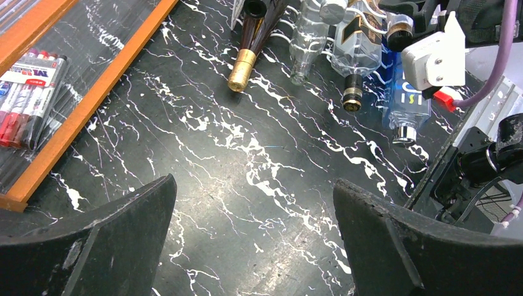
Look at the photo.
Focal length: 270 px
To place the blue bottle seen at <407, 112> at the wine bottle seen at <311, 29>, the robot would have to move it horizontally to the left in the image.
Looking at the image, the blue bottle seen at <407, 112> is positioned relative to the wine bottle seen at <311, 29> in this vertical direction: down.
